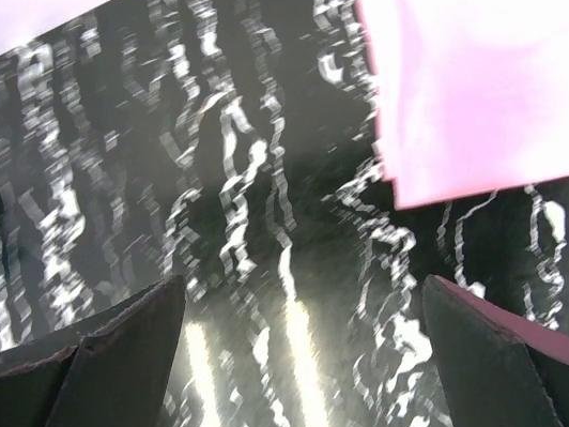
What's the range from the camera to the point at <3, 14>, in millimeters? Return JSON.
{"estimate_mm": 414}
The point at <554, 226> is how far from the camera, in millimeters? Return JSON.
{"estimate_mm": 266}
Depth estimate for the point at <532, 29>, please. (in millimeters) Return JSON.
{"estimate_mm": 268}
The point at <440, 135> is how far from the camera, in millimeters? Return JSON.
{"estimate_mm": 283}
